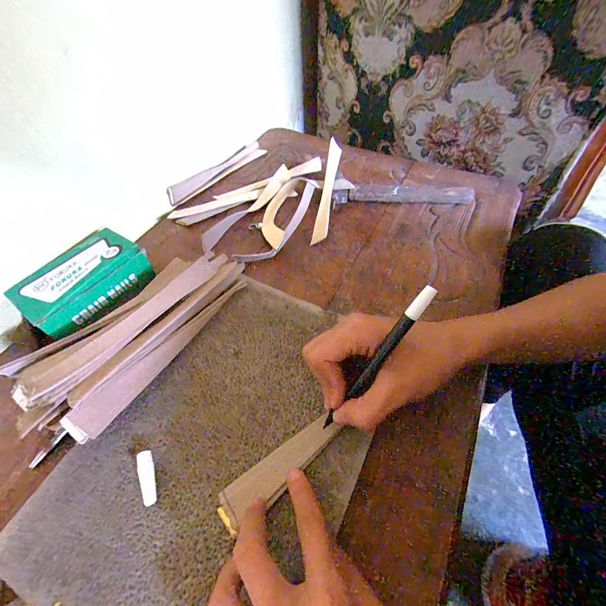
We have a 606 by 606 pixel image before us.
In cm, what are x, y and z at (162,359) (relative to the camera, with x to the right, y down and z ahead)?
(-13.1, 5.2, 28.5)

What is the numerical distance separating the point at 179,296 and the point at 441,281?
11.80 inches

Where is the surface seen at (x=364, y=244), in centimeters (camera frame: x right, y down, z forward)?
(8.3, -7.8, 40.6)

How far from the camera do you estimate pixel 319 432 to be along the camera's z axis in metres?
0.25

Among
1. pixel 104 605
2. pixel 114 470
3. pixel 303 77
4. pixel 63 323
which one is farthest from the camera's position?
pixel 303 77

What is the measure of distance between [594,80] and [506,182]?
14.4 centimetres

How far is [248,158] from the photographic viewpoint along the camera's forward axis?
0.54m

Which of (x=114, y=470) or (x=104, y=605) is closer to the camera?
(x=104, y=605)

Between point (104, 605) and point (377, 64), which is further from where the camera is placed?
point (377, 64)

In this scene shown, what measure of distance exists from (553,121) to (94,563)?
2.251ft

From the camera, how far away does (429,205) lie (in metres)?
0.45

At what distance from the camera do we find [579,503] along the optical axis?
1.150 ft

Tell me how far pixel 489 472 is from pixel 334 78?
827mm

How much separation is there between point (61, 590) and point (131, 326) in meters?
0.18

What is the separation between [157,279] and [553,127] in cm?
56.4

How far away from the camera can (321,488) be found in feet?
0.76

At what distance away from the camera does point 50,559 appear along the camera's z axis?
8.24 inches

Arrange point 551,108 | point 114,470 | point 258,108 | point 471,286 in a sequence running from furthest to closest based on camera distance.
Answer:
point 258,108
point 551,108
point 471,286
point 114,470

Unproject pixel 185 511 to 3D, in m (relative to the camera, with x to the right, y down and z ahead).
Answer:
(-0.087, 0.154, 0.225)

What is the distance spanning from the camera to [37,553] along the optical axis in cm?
21.1

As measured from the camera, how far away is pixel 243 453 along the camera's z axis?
24.8 cm

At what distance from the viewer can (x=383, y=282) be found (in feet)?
1.21

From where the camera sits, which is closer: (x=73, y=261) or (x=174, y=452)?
(x=174, y=452)
